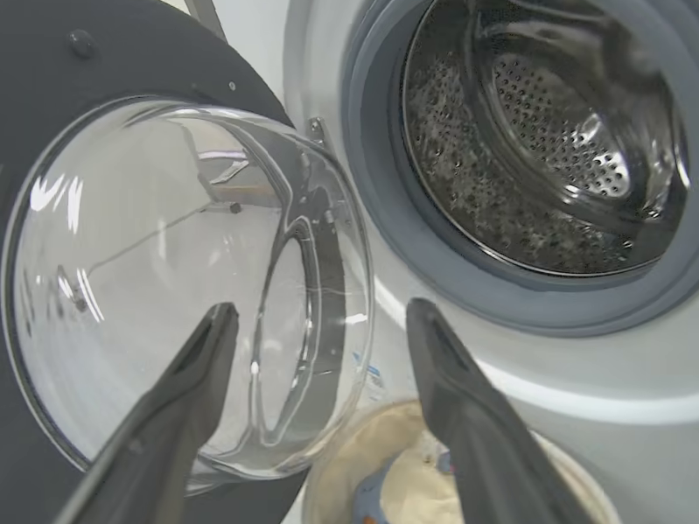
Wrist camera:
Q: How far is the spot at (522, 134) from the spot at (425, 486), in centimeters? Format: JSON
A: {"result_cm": 49.9}
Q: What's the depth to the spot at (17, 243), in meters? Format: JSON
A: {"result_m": 0.205}
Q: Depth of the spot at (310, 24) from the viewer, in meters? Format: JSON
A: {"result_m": 0.393}
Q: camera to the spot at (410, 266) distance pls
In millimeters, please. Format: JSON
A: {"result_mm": 481}
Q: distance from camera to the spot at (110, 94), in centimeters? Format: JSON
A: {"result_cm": 24.8}
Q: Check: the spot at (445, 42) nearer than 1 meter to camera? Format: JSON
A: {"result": true}
